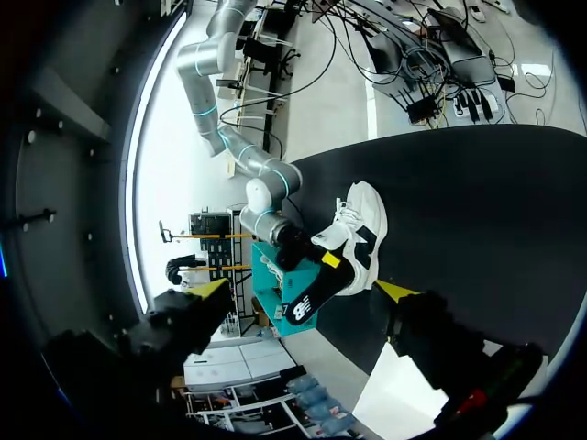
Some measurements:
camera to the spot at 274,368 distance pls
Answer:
2.37 m
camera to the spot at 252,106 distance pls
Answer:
3.21 m
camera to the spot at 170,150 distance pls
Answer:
2.61 m
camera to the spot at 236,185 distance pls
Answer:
3.26 m
